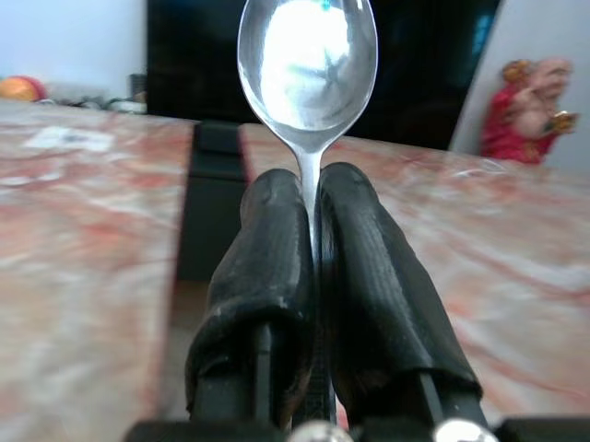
In terms of distance from the camera, by what margin does the spot at (452, 298) exceed the spot at (328, 115)? Answer: 23.2 centimeters
What's the length of the vector from the spot at (12, 263) to the spot at (352, 215)? Answer: 31.4 centimeters
Could you estimate how far the spot at (352, 215) is from the camera? Answer: 7.2 centimeters
distance camera the spot at (411, 258) Answer: 6.8 centimeters
Let me know the depth of the spot at (137, 180). Answer: 47.7 centimeters
Which one's nearer, the spot at (107, 160) or the spot at (12, 263)? Answer: the spot at (12, 263)
